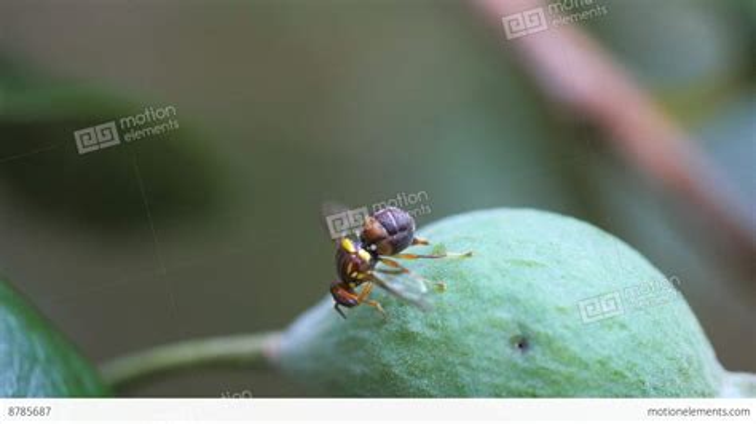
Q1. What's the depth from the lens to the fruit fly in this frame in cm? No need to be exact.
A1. about 8cm

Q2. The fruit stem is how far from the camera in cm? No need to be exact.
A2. about 9cm

